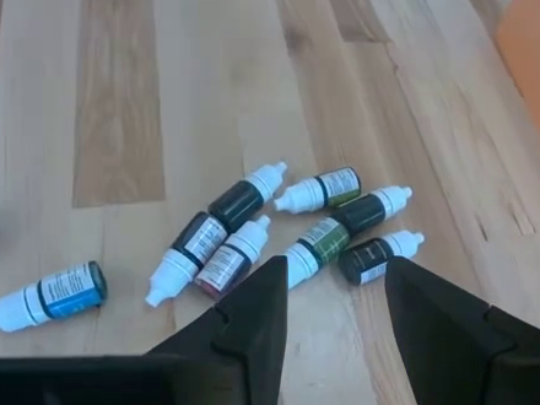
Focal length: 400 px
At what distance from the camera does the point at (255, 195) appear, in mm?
approximately 207 millimeters
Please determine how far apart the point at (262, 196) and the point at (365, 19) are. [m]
approximately 0.19 meters
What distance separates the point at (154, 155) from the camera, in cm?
approximately 23 centimeters
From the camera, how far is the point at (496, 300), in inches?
approximately 8 inches
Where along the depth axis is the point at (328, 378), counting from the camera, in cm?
approximately 19 centimeters
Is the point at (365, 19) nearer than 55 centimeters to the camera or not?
yes
